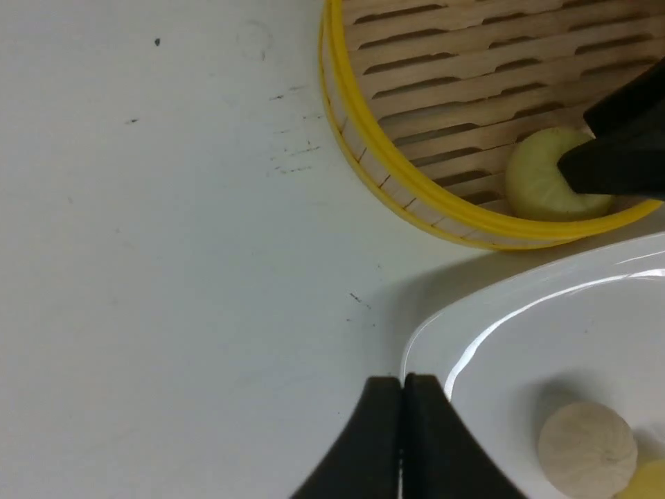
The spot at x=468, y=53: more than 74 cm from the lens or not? no
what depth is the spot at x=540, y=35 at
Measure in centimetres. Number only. 35.5
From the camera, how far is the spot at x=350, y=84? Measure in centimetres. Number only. 30.1
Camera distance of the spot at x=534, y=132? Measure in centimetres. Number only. 35.0
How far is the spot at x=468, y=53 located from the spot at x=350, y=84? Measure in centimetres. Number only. 8.8
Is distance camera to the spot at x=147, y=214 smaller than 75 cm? yes
